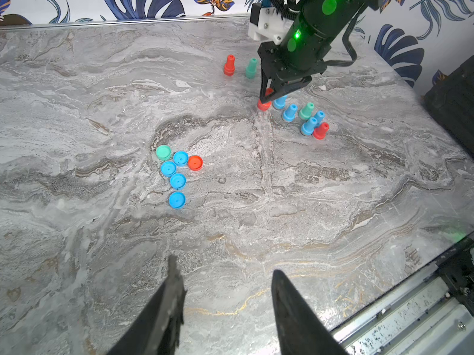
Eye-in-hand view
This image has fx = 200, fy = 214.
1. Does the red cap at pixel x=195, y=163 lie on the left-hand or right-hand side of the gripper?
left
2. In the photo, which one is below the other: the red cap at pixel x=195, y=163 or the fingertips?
the fingertips
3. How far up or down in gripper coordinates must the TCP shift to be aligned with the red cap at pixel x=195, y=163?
65 millimetres down
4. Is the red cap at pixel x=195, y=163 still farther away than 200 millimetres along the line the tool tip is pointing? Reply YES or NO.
YES
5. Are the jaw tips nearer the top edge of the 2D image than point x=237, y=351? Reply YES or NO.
YES
